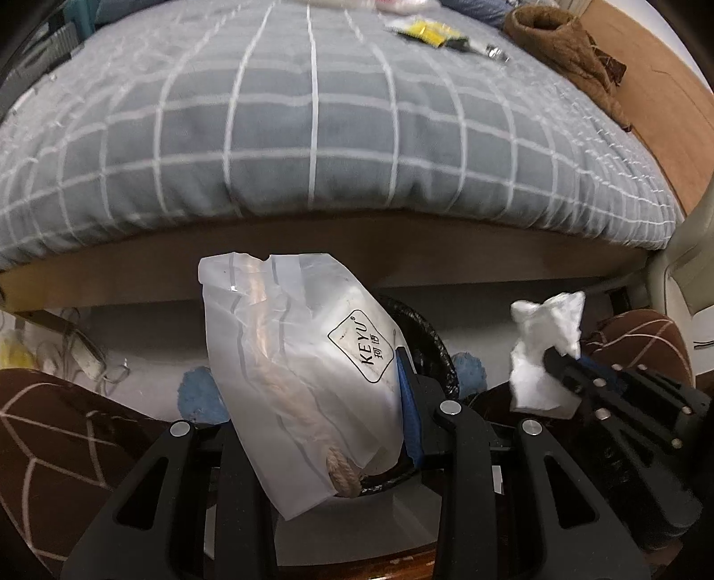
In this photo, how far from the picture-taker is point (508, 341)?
2.174 ft

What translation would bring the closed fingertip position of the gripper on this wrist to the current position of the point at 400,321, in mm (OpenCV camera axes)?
(65, 5, 249)

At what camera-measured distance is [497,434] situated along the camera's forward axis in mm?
68

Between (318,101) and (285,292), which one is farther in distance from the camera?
(318,101)

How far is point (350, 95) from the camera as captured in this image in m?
0.13

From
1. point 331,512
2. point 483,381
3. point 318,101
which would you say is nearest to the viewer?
point 318,101

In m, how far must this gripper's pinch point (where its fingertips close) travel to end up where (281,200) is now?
0.10

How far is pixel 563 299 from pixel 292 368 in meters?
0.16

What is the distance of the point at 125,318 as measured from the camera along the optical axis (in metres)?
0.52

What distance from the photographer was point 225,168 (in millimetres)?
130

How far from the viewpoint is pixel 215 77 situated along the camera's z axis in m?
0.11

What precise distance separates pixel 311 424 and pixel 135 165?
173mm

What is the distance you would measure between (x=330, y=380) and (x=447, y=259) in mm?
267

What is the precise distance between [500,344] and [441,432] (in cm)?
69.8

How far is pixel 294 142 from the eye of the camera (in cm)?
13.2

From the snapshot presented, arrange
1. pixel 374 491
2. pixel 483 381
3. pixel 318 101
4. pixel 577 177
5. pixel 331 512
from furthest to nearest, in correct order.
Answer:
pixel 483 381, pixel 331 512, pixel 374 491, pixel 577 177, pixel 318 101

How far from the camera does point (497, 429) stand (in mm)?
70

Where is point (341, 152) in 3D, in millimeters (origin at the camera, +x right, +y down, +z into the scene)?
(-7, -79, 139)

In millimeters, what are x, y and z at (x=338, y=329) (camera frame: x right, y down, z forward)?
(-5, 13, 95)

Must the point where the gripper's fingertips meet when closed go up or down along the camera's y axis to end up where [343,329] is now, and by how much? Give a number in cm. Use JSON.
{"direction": "up", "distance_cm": 2.2}

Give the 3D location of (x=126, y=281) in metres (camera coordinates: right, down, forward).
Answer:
(-0.271, -0.014, 0.244)

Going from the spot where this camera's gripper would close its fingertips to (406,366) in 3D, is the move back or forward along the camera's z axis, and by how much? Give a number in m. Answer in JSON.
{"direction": "back", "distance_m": 0.030}

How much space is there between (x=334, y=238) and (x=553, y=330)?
0.19 m

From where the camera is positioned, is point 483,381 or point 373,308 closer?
point 373,308

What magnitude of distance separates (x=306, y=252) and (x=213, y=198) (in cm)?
12.2

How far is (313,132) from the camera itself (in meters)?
0.13
